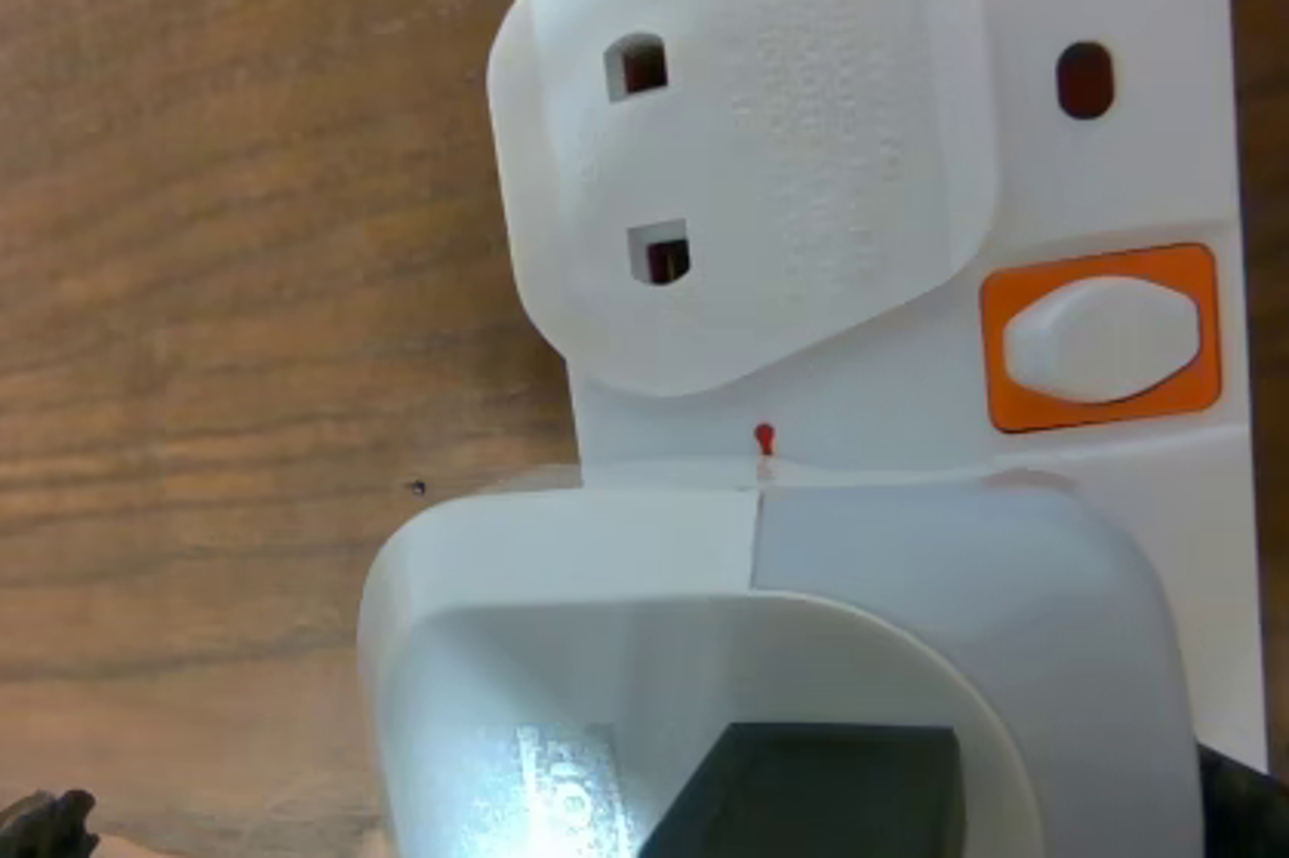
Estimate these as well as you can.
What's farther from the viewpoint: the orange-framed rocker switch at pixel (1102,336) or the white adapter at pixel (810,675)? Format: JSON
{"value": "orange-framed rocker switch"}
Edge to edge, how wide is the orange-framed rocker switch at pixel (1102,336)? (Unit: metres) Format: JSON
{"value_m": 0.021}
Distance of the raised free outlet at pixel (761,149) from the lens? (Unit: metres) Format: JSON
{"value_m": 0.094}
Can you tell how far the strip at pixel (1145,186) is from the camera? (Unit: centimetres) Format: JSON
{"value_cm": 8.9}
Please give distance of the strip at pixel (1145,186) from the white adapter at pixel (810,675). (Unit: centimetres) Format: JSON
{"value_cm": 5.6}
